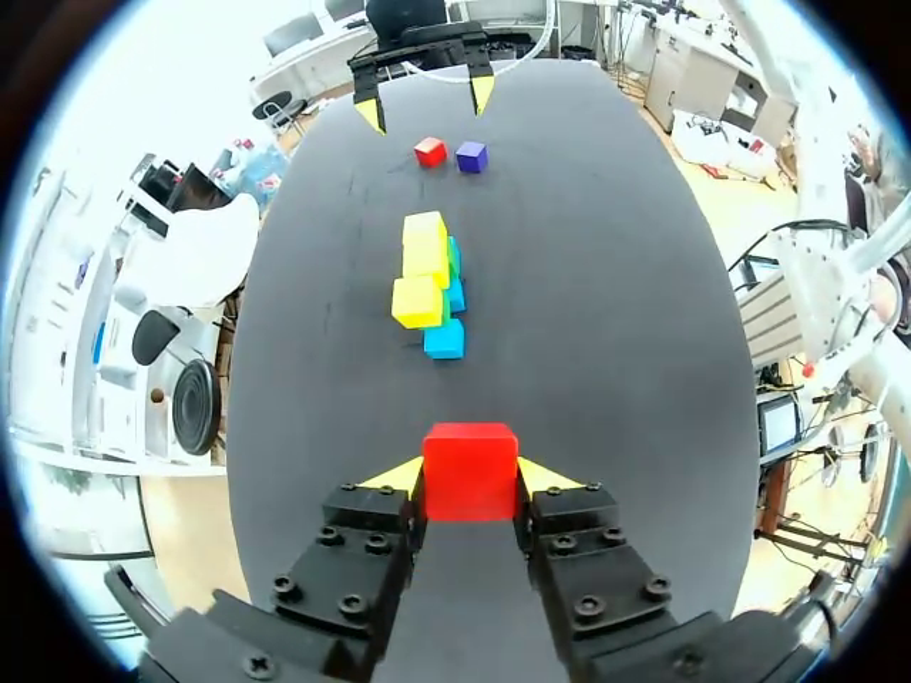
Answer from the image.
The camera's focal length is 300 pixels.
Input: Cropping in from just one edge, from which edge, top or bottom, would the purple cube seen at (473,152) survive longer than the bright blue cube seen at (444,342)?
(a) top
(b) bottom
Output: (b) bottom
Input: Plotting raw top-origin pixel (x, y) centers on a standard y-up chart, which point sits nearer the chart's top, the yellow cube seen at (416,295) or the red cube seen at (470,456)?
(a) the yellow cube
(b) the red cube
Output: (b) the red cube
